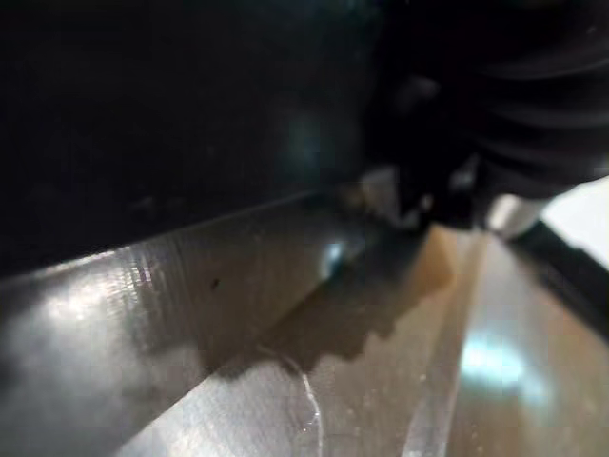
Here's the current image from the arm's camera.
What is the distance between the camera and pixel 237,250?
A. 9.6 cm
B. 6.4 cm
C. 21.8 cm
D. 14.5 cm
B

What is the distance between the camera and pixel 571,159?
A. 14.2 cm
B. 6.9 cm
B

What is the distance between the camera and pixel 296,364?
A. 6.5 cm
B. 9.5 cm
A

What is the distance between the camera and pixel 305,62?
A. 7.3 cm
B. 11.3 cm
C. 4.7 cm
A

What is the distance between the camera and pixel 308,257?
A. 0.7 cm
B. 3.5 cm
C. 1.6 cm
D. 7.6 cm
D

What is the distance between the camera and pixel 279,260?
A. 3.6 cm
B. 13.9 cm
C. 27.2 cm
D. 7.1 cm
D

